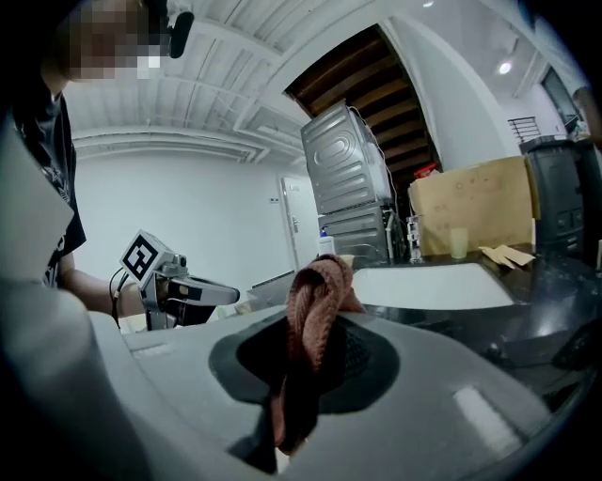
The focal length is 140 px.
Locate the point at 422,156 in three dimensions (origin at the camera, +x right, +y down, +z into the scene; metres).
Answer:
(1.778, -1.212, 1.603)

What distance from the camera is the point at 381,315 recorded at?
0.748ft

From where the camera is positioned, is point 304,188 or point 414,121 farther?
point 304,188

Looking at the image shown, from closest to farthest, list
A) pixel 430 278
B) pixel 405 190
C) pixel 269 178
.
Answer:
pixel 430 278
pixel 405 190
pixel 269 178

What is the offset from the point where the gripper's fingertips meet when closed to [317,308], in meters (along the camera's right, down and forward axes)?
(0.015, -0.010, -0.027)

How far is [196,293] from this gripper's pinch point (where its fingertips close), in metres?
0.166

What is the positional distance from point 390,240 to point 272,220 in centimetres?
211.8

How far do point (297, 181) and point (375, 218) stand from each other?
100.95 inches

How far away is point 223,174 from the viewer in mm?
2010

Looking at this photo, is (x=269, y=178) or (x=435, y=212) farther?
(x=269, y=178)

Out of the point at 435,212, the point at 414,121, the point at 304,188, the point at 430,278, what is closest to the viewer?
the point at 430,278

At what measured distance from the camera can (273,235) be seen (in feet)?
8.397

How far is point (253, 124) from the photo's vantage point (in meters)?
1.696

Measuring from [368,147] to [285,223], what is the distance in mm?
2093

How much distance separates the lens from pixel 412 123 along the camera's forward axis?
127.7cm

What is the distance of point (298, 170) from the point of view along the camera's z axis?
319.1cm

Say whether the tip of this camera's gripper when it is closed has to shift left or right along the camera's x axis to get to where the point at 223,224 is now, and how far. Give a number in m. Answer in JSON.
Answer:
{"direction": "left", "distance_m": 1.198}

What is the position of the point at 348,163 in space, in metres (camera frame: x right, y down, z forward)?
(0.311, -0.514, 0.915)

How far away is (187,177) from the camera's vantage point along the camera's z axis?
1.625m

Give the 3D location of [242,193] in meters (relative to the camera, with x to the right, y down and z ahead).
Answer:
(-1.034, -0.735, 2.216)

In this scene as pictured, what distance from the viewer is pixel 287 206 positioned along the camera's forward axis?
281.2 cm

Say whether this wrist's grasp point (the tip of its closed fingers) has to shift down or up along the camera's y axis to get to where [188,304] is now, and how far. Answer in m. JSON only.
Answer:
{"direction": "down", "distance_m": 0.057}

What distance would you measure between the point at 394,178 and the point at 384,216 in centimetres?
182.3

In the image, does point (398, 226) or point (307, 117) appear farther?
point (307, 117)

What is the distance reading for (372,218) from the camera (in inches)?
34.34

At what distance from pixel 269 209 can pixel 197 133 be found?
1.654 meters

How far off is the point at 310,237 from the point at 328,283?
3094 millimetres
